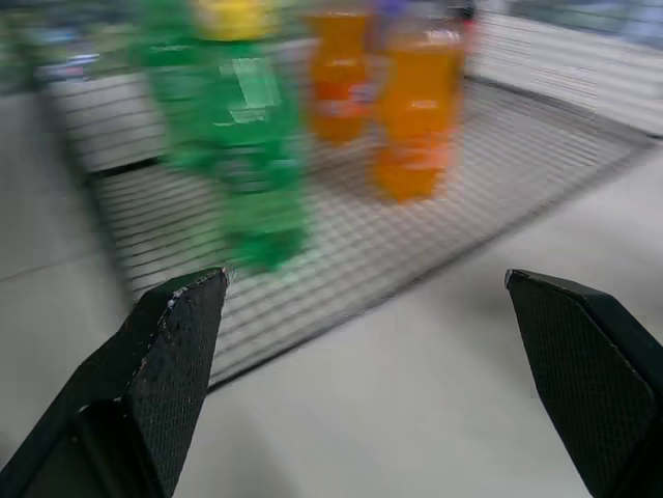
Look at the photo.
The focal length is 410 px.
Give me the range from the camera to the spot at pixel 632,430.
Estimated at 60 mm.
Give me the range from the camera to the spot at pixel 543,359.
Estimated at 86 mm.
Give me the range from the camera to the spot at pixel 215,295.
Estimated at 94 mm.
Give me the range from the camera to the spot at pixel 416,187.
Estimated at 321 mm.
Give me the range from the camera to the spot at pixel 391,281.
Estimated at 266 mm.
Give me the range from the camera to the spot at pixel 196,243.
Estimated at 299 mm.
